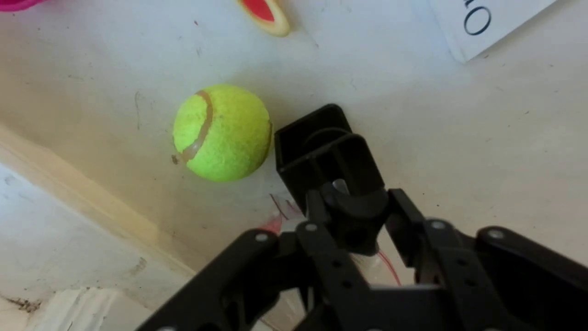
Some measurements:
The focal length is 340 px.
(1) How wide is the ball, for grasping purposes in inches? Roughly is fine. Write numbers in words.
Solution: two inches
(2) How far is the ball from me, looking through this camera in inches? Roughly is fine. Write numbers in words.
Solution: seven inches
